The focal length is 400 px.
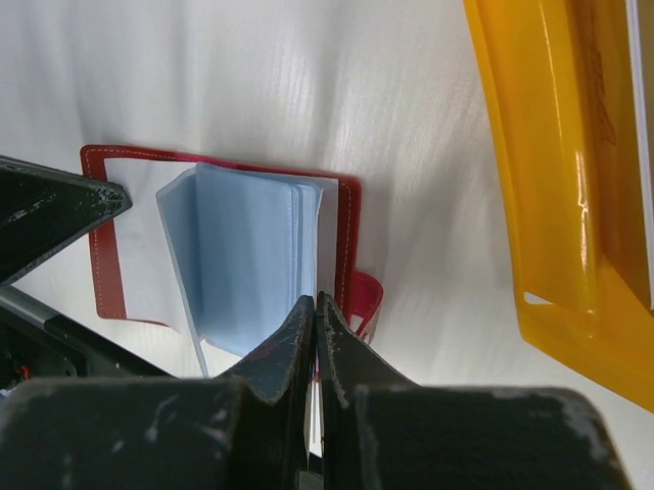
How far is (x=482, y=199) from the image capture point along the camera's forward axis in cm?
14.6

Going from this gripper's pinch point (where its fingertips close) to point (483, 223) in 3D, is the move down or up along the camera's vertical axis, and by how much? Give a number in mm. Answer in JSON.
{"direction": "up", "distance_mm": 30}

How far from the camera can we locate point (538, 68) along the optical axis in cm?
9.4

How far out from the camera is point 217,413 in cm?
3.2

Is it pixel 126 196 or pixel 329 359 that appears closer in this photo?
pixel 329 359

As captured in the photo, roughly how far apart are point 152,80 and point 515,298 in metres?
0.190

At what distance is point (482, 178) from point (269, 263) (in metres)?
0.096

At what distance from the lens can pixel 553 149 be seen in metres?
0.098

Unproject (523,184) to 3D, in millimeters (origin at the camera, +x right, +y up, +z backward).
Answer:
(54, 18, -109)

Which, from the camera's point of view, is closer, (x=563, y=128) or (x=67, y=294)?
(x=563, y=128)

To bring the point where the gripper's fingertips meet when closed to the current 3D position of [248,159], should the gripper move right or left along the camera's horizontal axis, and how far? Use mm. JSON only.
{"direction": "left", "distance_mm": 33}

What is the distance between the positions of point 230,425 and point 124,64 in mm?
223

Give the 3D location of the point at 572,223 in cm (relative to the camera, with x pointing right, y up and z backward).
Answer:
(6.2, 0.6, -10.0)

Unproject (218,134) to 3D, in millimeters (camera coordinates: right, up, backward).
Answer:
(-51, 54, -189)

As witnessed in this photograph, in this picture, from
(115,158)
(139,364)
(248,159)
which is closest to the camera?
(248,159)

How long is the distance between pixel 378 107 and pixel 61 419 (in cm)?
14.5

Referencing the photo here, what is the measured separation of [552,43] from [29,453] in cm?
11.3

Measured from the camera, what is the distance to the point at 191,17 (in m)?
0.176

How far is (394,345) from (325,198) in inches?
2.92

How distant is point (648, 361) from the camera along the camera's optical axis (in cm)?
8.9

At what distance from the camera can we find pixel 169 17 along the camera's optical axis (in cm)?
18.1

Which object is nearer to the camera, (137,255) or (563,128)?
(563,128)

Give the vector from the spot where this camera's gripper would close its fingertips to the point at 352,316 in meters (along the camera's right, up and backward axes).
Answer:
(0.015, -0.011, -0.033)

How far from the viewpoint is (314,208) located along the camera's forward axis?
164mm

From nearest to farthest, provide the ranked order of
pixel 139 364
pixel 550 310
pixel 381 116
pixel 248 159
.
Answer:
pixel 550 310 → pixel 381 116 → pixel 248 159 → pixel 139 364

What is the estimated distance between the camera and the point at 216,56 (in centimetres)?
17.7

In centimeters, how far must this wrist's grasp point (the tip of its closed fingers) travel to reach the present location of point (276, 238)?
4.0
